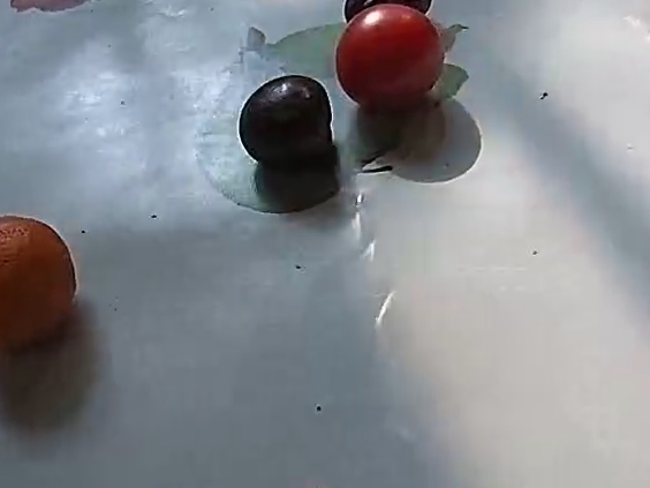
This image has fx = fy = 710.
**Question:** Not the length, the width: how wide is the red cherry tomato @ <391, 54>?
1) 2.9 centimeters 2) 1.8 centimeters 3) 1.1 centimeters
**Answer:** 1

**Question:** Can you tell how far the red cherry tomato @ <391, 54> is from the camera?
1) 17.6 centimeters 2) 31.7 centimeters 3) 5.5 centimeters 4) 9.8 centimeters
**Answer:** 1

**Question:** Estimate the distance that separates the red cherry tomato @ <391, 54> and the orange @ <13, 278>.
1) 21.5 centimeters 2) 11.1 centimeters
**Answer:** 2

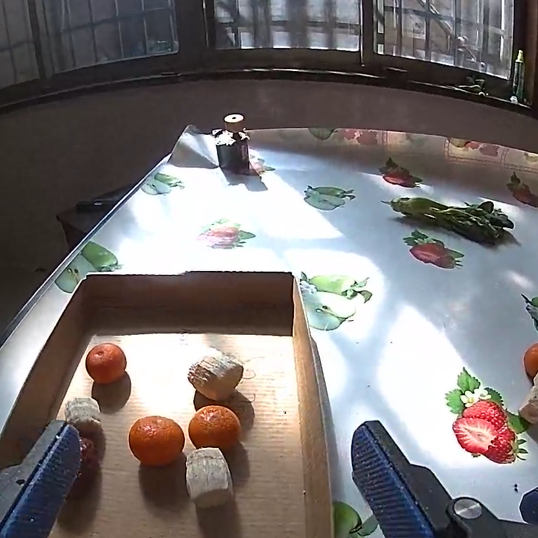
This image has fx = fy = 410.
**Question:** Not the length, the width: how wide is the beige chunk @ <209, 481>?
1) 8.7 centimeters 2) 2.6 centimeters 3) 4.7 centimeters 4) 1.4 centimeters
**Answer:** 2

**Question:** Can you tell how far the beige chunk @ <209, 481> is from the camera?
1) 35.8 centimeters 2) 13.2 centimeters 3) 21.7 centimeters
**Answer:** 3

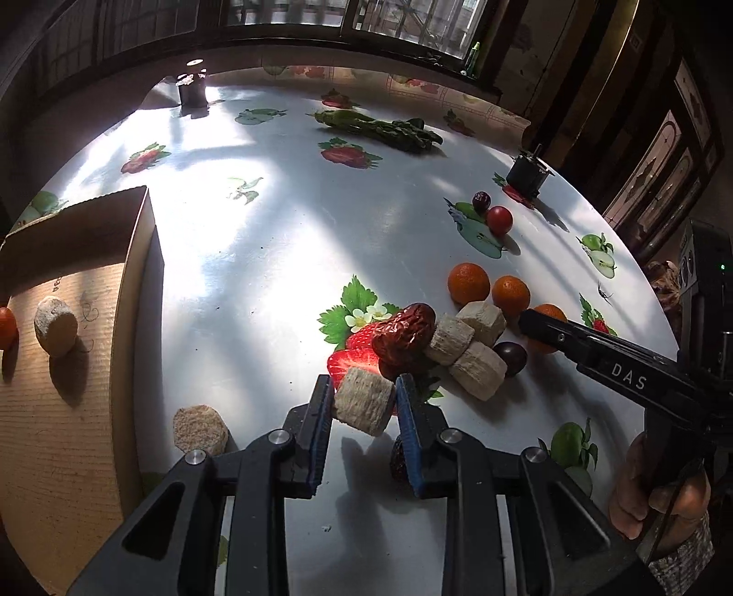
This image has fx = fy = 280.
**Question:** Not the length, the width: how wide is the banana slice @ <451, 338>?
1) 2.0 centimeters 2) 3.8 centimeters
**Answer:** 1

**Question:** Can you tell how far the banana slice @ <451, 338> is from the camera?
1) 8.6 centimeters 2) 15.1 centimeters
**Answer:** 2

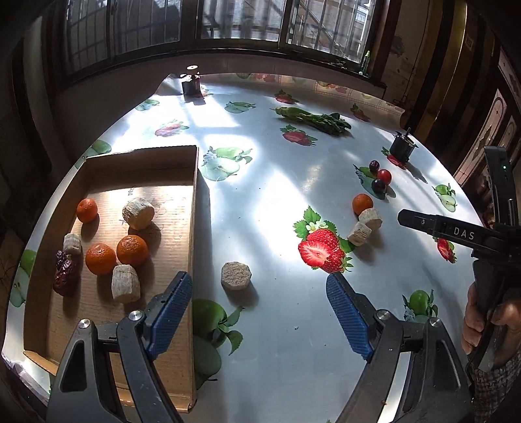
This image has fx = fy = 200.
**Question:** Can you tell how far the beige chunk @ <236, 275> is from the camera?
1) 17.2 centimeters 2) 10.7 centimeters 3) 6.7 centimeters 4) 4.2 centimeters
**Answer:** 1

